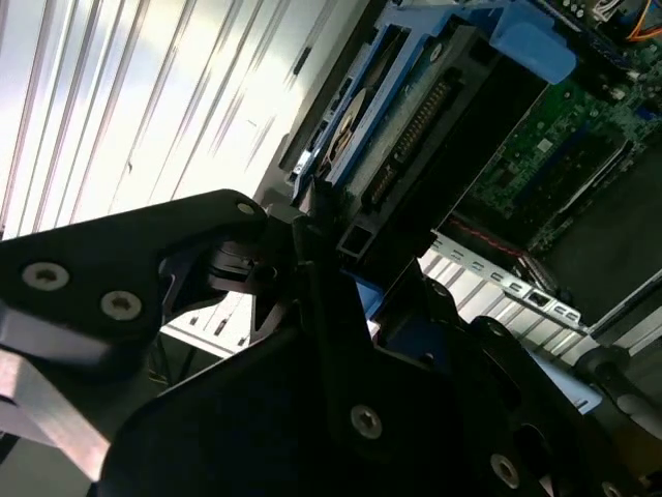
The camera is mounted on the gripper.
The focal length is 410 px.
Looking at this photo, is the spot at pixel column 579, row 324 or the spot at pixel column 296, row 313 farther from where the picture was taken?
spot at pixel column 579, row 324
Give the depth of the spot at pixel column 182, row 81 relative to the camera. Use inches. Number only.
17.4
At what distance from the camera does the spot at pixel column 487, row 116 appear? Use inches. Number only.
4.2
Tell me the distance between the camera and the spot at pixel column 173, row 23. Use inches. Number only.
16.3
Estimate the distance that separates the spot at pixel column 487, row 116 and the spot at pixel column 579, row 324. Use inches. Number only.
14.2
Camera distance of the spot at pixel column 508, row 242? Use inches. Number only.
14.0
